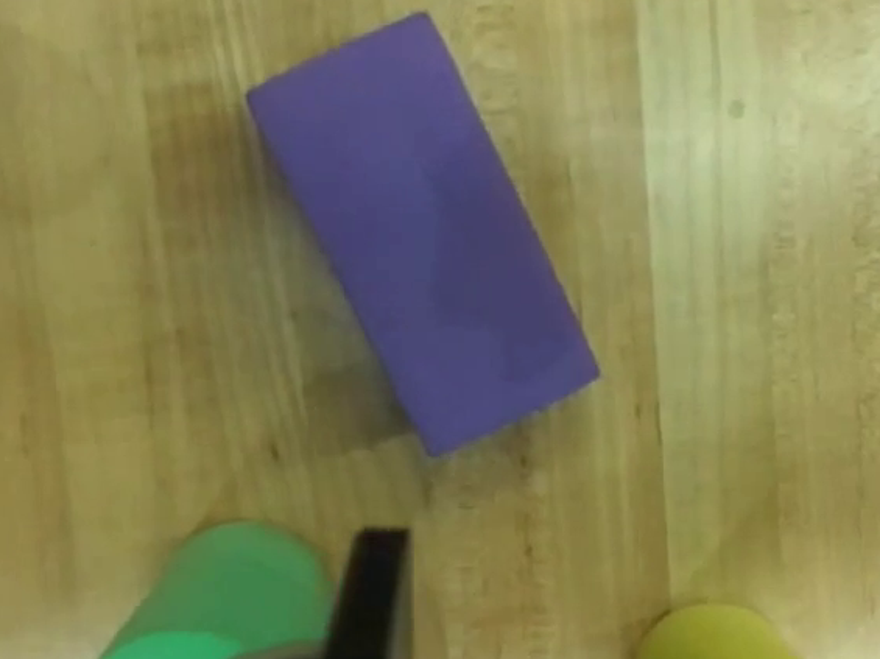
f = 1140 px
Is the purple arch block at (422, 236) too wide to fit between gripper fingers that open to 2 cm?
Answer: yes
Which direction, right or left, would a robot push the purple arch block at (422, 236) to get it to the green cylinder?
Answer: left
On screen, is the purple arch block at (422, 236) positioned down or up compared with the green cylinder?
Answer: up
